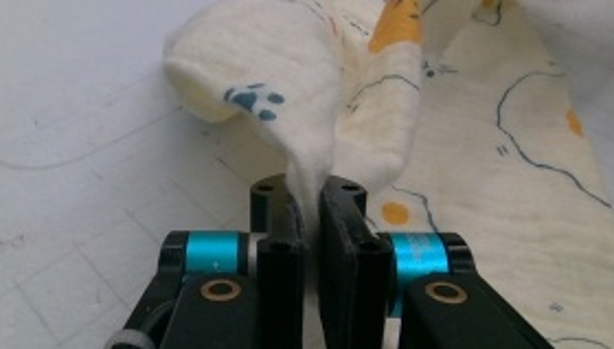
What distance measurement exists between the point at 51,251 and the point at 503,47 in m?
0.23

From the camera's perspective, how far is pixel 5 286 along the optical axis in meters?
0.13

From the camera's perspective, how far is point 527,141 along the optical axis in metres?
0.21

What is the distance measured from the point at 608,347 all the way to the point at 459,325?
112 millimetres

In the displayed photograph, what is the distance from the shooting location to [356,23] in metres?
0.26

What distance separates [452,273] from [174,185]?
110mm

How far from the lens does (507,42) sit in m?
0.26

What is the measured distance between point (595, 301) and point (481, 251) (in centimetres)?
3.7

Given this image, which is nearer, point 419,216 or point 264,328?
point 264,328

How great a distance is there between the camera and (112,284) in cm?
13.6

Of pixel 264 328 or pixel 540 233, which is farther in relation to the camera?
pixel 540 233

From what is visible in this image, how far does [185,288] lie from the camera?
0.07 m

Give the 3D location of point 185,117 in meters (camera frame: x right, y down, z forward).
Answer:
(-0.050, -0.023, 0.191)

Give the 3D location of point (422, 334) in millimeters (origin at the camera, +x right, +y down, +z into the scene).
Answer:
(16, 22, 68)

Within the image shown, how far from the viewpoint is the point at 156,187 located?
164mm

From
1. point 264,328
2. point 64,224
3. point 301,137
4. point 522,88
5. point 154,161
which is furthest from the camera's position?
point 522,88

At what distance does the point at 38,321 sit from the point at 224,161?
8.3cm

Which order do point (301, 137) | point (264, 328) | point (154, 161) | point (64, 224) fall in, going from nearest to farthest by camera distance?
point (264, 328)
point (301, 137)
point (64, 224)
point (154, 161)

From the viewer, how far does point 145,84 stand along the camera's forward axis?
0.662 feet

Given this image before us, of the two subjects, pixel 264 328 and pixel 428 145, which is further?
pixel 428 145

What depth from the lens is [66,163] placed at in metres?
0.17

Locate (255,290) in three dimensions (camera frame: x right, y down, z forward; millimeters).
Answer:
(-8, 17, 70)

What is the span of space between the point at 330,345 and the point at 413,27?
0.413ft
